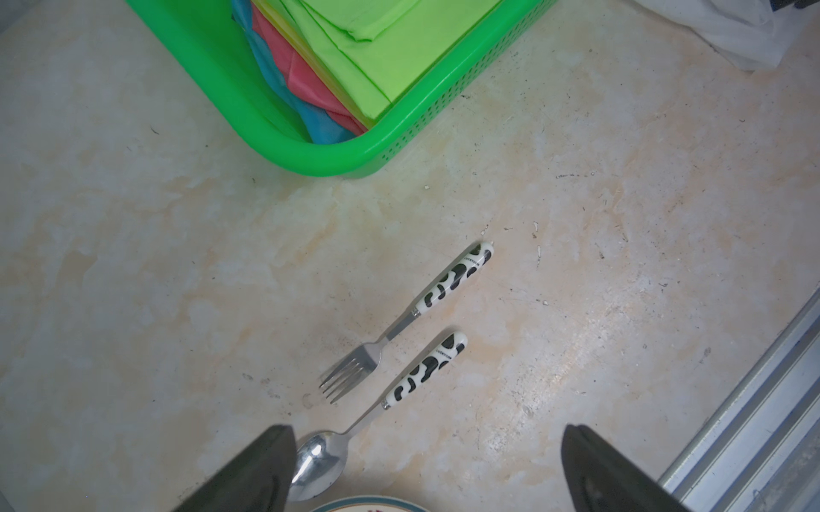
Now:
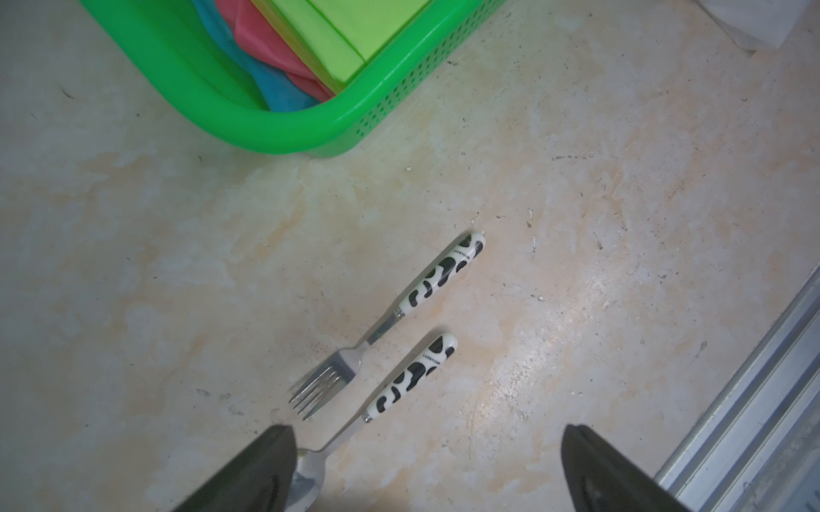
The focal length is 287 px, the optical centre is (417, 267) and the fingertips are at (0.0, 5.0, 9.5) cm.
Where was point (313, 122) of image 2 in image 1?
[347, 152]
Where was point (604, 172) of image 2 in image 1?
[604, 188]
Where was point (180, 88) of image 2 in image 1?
[250, 127]
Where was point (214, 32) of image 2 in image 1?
[269, 79]
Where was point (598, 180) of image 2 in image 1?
[599, 196]
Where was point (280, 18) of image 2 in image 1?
[323, 69]
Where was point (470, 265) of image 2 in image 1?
[480, 271]
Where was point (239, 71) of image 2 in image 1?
[289, 110]
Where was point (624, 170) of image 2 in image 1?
[624, 186]
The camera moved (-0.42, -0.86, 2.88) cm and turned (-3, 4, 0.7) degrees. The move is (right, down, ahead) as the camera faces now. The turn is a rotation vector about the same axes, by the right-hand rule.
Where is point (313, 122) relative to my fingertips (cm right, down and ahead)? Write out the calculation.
Match in image 1: (347, 152)
Lens distortion: small
Corrected for the turn = (347, 152) rotated by (3, -4, -0.7) degrees = (322, 133)
Parallax in y = 133 − 122 = 11 px
Pixels from centre = 133 − 267 = -134 px
Depth = (focal length × move down − pixels from centre × move ahead) ÷ parallax = (287 × (-0.86) − (-134) × 2.88) ÷ 11 = (-246.82 − (-385.92)) ÷ 11 = 139.1 ÷ 11 = 12.6 cm
Right of the camera ≈ -4.6 cm
Down from the camera ≈ -6.0 cm
Offset = (right, down, depth) − fingertips = (-4.6, -6.0, 12.6) − (0.0, 5.0, 9.5) = (-4.6, -11.0, 3.1) cm
If I closed now, would that point be between the fingertips? no
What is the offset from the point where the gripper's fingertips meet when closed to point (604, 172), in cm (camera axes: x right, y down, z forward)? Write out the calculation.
Match in image 1: (604, 188)
Lens distortion: small
Corrected for the turn = (604, 188) rotated by (3, -4, -0.7) degrees = (578, 173)
Parallax in x = 578 − 604 = -26 px
Pixels from centre = 578 − 417 = 161 px
Depth = (focal length × move right − pixels from centre × move ahead) ÷ parallax = (287 × (-0.42) − 161 × 2.88) ÷ (-26) = (-120.54 − 463.68) ÷ (-26) = -584.22 ÷ (-26) = 22.5 cm
Right of the camera ≈ 14.6 cm
Down from the camera ≈ -7.0 cm
Offset = (right, down, depth) − fingertips = (14.6, -7.0, 22.5) − (0.0, 5.0, 9.5) = (14.6, -12.0, 13.0) cm
If I closed now, would that point be between the fingertips? no
